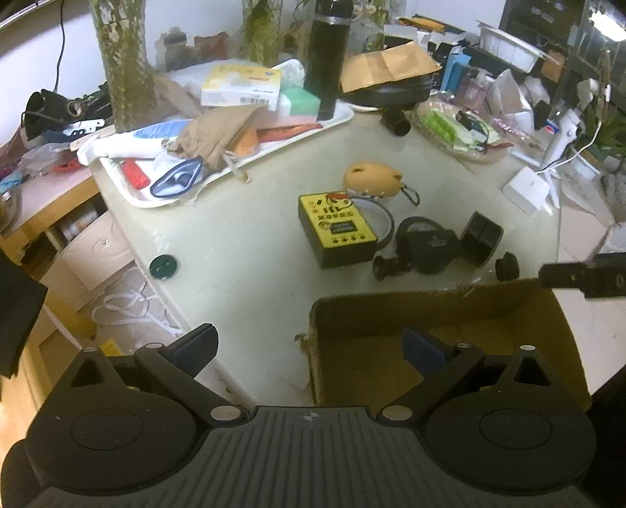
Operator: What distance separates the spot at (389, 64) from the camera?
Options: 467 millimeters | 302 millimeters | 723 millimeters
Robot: 467 millimeters
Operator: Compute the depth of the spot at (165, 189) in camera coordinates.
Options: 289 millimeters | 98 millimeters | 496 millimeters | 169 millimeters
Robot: 289 millimeters
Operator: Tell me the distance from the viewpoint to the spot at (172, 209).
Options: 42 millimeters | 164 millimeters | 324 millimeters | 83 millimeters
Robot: 324 millimeters
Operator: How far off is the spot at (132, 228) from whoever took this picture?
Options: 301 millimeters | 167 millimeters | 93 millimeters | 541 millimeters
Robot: 301 millimeters
